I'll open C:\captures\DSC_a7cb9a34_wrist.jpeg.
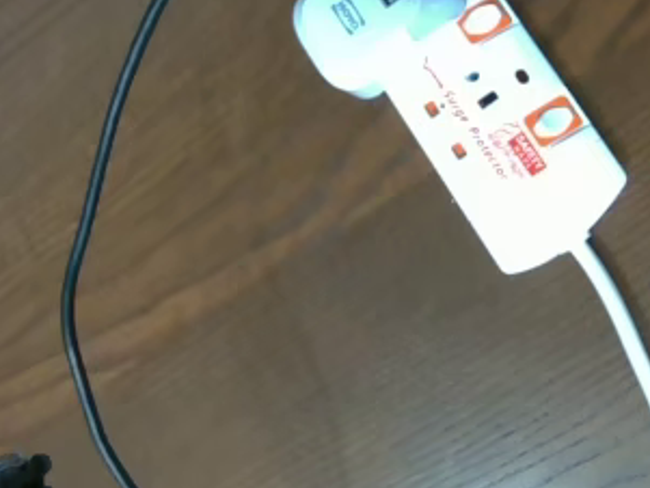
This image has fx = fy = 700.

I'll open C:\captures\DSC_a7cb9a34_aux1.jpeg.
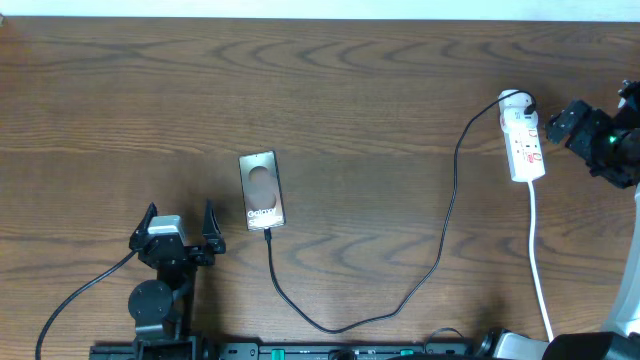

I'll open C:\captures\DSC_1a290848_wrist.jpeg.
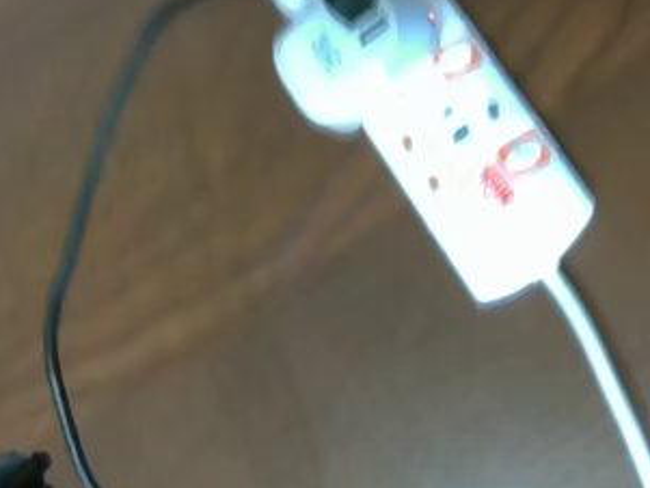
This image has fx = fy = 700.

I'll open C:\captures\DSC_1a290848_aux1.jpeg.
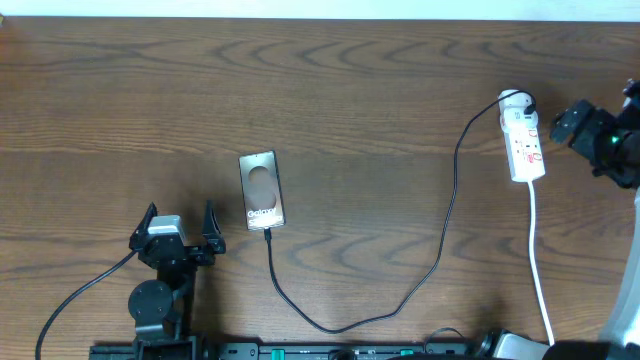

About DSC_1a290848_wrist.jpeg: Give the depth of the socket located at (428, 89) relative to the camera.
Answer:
31.7 centimeters
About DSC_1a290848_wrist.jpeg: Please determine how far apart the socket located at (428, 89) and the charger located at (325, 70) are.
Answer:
5.1 centimeters
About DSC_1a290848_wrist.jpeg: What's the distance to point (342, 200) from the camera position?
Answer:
35.8 centimeters
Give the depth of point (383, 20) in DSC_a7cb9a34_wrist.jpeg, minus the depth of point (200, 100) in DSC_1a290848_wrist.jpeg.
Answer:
-10.7 centimeters
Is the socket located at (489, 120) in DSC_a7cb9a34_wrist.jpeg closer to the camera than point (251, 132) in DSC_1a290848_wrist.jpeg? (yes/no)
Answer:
yes
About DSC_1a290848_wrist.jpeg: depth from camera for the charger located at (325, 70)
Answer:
29.8 centimeters
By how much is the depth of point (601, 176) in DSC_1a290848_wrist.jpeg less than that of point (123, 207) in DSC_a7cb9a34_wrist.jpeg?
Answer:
8.3 centimeters
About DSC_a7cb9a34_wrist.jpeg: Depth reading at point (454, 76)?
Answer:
30.3 centimeters
